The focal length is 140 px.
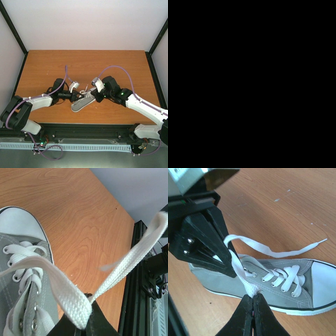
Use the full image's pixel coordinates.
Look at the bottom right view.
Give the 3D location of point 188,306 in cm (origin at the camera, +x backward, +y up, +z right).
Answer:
(-27.3, -10.9, -12.8)

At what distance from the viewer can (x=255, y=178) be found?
367 mm

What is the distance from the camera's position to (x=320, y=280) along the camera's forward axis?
20.2 centimetres

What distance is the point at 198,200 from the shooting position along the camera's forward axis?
15.6 cm

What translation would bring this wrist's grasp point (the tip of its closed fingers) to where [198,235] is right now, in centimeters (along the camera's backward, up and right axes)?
(-4.0, 5.0, -5.3)

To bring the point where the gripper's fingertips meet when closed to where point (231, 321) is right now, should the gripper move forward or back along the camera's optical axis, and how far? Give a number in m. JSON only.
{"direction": "back", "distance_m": 0.039}

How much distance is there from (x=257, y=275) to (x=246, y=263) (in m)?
0.025

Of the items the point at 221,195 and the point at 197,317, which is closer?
the point at 197,317

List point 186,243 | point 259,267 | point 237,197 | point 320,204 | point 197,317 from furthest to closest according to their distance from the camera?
1. point 237,197
2. point 320,204
3. point 197,317
4. point 259,267
5. point 186,243

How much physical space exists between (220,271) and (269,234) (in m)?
0.166

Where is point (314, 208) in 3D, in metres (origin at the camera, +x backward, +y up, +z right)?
(-0.297, 0.094, 0.136)

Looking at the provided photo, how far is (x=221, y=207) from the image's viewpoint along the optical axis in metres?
0.354

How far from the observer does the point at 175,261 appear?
32.0 centimetres

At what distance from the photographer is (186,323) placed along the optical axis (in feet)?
0.856

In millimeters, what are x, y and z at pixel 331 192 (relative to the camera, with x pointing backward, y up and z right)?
(-303, 132, 178)

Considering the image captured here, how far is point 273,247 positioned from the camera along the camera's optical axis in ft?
0.929

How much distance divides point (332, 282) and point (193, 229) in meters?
0.198

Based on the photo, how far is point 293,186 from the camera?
0.331 meters

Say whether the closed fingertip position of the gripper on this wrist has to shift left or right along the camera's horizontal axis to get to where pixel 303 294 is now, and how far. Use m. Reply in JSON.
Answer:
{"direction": "right", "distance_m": 0.073}

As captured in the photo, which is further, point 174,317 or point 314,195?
point 314,195

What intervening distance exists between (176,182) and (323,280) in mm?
212

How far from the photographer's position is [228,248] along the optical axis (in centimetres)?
15.3

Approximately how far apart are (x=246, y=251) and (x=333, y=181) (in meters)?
0.258

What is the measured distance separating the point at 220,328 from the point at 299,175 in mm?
386

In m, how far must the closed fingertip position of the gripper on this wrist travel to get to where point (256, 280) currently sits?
0.119

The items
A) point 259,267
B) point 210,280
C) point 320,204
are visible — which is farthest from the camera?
point 320,204

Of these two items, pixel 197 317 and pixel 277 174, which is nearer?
pixel 197 317
